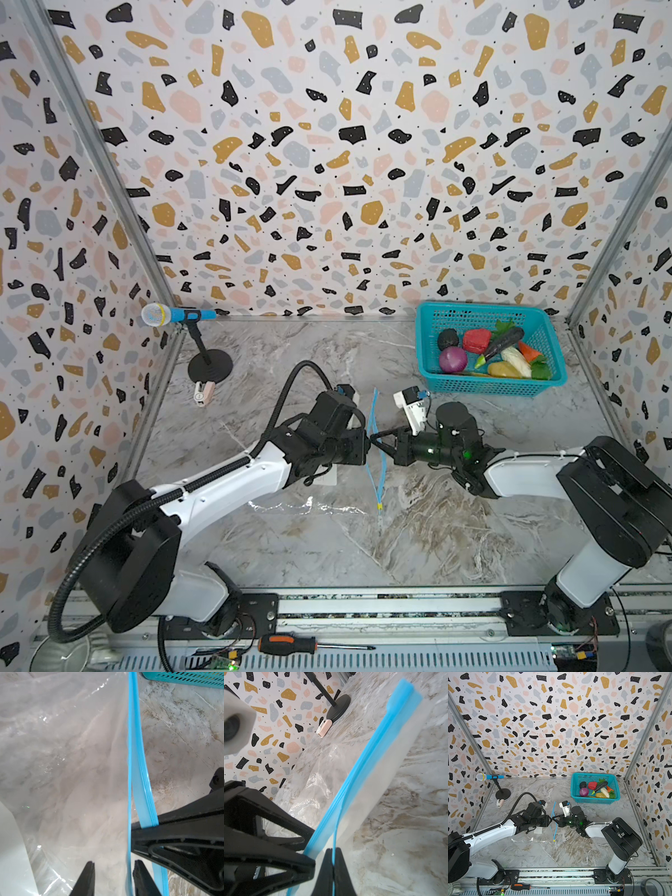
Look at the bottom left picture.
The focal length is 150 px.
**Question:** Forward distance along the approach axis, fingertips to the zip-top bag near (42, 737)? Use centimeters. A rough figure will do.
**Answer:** 13 cm

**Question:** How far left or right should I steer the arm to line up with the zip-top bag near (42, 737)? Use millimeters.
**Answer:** 89 mm to the left

